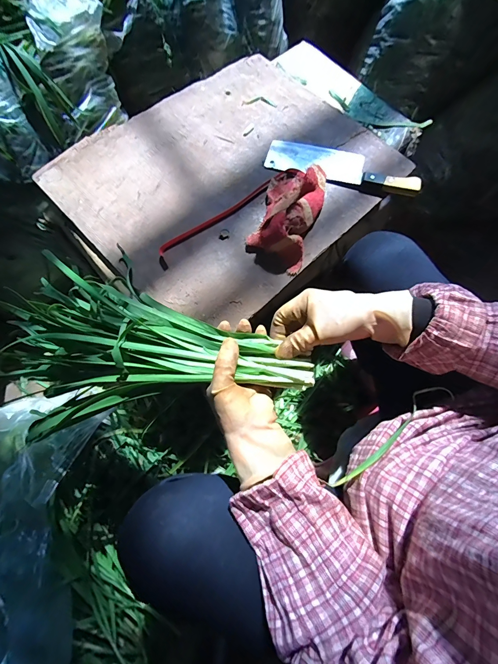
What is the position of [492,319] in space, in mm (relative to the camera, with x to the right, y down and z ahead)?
(253, -13, 316)

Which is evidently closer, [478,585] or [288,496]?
[478,585]

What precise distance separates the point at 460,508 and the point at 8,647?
2.146ft

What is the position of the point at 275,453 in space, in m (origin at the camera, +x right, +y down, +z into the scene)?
(0.028, 0.131, 0.329)

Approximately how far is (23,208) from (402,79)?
94.8 centimetres

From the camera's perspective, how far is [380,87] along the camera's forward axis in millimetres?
825

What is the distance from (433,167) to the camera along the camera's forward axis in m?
0.855

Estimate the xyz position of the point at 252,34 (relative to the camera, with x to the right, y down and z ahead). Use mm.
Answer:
(8, -727, 744)

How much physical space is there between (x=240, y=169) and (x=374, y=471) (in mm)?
523

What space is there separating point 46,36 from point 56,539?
2.854ft

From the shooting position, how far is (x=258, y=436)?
33.3 cm

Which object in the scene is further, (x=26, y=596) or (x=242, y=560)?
(x=26, y=596)

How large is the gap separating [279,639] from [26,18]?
3.030 feet

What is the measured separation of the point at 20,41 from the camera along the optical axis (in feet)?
1.693

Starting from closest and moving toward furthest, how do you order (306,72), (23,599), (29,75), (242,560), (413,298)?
(242,560) → (413,298) → (23,599) → (29,75) → (306,72)

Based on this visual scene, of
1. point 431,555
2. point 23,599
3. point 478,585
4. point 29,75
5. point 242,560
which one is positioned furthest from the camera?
point 29,75

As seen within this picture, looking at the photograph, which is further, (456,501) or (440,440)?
(440,440)

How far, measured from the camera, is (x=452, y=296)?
32.3 centimetres

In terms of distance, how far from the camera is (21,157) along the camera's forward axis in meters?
0.558

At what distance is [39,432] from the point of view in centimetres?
35.7

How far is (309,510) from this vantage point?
304mm

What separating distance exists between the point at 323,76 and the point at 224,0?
0.303 m

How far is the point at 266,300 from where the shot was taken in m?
0.479
